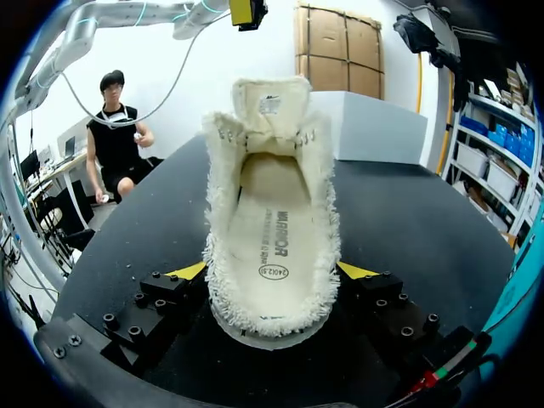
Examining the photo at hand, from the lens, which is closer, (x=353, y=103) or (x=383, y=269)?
(x=383, y=269)

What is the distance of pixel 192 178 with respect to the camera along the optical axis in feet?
0.863

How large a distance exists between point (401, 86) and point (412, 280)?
5.545 ft

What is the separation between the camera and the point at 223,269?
7.6cm

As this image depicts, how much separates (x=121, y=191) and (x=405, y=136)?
1.342 m

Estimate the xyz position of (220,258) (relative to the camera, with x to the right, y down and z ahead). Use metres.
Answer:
(-0.025, 0.027, 0.079)

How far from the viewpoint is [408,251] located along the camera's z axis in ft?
0.437

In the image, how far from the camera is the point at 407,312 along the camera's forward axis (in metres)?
0.048

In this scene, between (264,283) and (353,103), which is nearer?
(264,283)

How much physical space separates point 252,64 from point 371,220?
1484mm

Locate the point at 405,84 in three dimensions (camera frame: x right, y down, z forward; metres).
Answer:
(1.107, -0.980, 0.943)

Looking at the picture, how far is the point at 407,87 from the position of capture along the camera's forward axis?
3.078 feet

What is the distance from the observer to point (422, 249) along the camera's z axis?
132mm

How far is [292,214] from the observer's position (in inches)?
5.55

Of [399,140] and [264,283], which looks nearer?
[264,283]

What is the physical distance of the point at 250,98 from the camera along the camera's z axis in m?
0.157

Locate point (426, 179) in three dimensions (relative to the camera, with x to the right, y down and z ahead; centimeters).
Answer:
(33.8, -4.9, 28.9)

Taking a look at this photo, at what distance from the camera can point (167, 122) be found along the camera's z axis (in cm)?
128.2

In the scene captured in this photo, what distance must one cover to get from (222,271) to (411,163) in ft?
1.704

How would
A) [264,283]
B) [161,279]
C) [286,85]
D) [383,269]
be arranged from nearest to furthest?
1. [161,279]
2. [264,283]
3. [383,269]
4. [286,85]

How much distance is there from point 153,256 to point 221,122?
125 millimetres

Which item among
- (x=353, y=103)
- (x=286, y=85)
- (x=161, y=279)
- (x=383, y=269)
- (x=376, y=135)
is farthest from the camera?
(x=376, y=135)

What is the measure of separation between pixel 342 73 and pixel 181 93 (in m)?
1.336
